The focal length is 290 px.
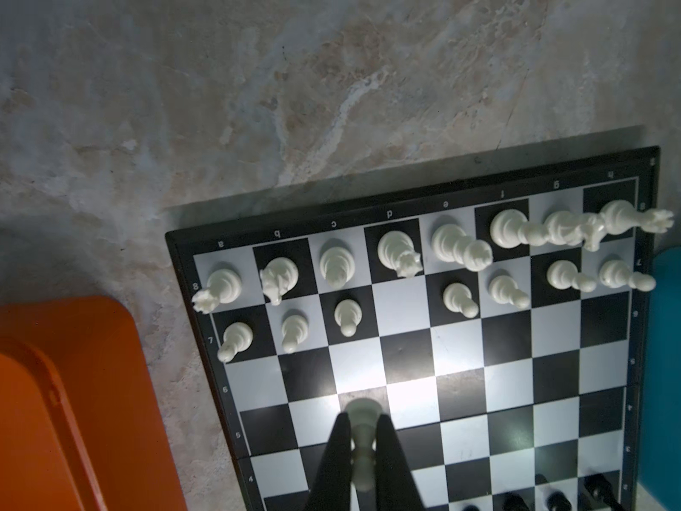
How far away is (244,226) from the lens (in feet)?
0.536

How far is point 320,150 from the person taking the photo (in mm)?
170

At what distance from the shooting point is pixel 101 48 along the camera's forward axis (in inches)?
6.43

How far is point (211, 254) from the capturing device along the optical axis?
0.166m

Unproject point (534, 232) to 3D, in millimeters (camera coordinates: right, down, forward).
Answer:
(91, -10, 129)

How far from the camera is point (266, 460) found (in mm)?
191

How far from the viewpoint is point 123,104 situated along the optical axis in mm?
168

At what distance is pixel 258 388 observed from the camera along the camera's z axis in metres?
0.181

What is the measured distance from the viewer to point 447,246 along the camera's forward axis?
0.489 ft

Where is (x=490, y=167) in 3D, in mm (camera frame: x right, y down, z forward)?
(91, -50, 170)

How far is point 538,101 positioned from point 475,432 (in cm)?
19.8

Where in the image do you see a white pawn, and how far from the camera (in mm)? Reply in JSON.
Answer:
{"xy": [363, 435], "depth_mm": 85}

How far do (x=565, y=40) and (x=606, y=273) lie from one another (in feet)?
0.415

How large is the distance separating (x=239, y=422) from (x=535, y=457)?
203 millimetres

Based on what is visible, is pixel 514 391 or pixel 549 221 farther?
pixel 514 391

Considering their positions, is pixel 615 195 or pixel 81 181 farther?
pixel 81 181

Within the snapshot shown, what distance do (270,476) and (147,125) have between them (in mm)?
217
